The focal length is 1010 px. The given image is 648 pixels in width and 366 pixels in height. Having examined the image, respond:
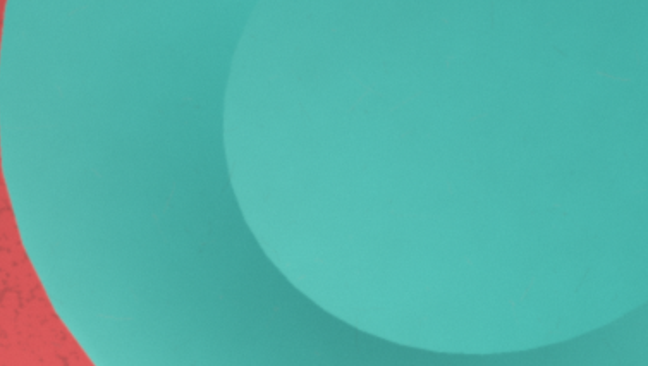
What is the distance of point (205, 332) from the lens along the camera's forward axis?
0.709ft

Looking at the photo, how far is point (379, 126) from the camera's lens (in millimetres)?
201

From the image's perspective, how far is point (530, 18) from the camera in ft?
0.625

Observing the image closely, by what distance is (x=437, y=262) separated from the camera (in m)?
0.216

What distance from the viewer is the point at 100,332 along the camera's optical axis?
212 millimetres

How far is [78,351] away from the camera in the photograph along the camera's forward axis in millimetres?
232

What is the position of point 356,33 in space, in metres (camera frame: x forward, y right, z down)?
(0.192, 0.006, -0.029)

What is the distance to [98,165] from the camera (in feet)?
0.646

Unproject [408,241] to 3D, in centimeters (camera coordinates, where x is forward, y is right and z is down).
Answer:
(21.4, 1.8, 1.2)

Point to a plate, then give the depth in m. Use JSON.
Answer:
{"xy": [502, 95], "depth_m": 0.198}

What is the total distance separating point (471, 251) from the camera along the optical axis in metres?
0.215
